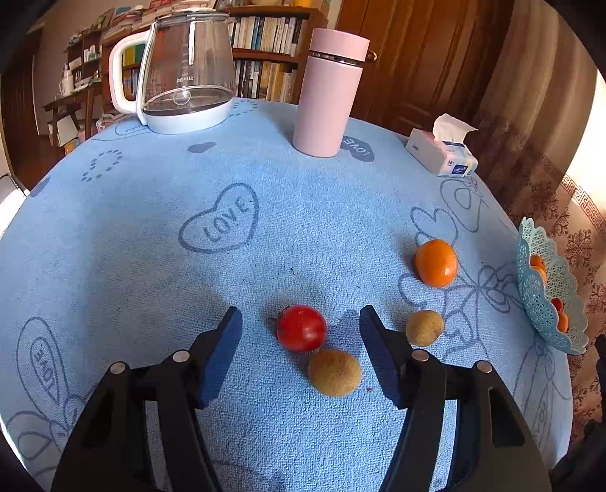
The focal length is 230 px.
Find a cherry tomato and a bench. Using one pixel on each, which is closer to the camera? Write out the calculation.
Cherry tomato: at (301, 328), depth ~ 11.4 cm
Bench: at (152, 235), depth ~ 15.3 cm
Depths: 11.4 < 15.3
Answer: cherry tomato
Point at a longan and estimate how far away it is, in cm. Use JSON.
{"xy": [334, 373], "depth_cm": 10.1}
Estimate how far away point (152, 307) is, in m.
0.121
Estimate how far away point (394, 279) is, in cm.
17.3
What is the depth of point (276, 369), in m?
0.117
